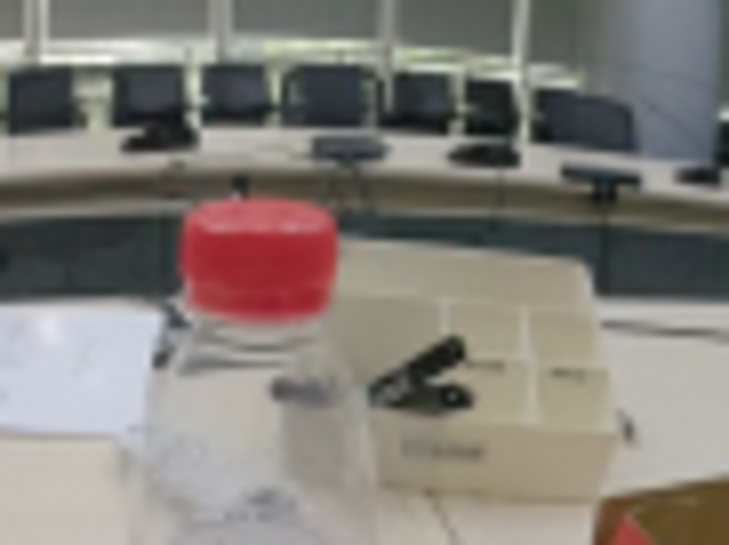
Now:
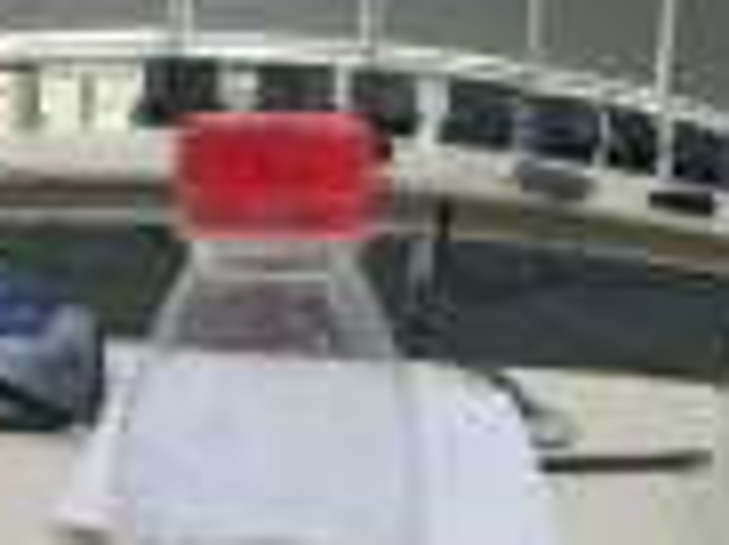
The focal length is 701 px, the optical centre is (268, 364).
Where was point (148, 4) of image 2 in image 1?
[6, 17]
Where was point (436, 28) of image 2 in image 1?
[287, 17]
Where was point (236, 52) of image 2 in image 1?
[91, 57]
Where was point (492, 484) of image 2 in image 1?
[108, 373]
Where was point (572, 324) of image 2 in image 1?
hidden
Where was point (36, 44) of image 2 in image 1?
out of view
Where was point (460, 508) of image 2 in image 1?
[73, 389]
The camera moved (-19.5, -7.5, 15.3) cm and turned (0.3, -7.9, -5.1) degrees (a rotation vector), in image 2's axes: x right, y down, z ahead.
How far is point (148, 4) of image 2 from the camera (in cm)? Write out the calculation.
Match in image 1: (6, 17)
Lens distortion: too large to triangulate
Depth by eye ≈ 434.8 cm
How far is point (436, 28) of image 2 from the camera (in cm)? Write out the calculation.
Match in image 1: (287, 17)
Lens distortion: too large to triangulate
Depth by eye ≈ 468.7 cm
